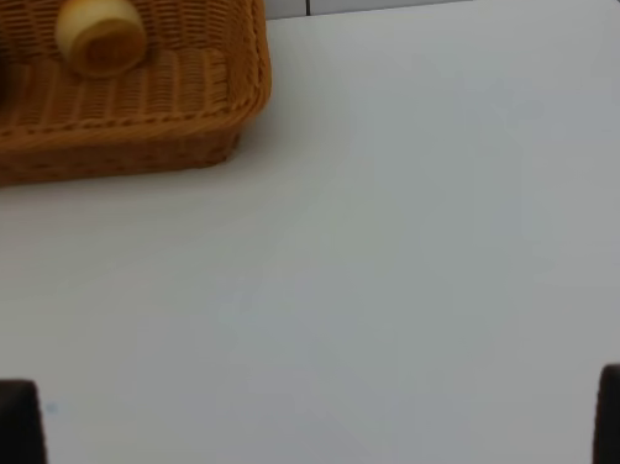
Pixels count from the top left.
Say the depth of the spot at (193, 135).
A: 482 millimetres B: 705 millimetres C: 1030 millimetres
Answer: A
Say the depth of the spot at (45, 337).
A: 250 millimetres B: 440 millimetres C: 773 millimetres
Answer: B
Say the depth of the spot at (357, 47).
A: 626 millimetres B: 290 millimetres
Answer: A
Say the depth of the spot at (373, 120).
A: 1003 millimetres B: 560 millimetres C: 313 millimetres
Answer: B
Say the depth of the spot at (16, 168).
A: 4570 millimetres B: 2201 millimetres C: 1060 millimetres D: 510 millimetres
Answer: D
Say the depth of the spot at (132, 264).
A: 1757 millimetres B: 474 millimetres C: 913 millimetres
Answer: B
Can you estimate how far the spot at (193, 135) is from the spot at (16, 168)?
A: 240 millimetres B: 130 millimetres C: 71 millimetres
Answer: B
